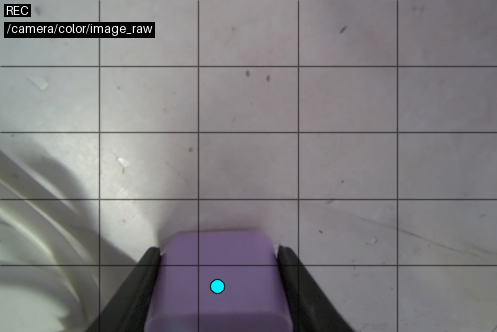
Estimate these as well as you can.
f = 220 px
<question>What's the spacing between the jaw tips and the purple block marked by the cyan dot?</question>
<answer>~1.8 centimetres</answer>
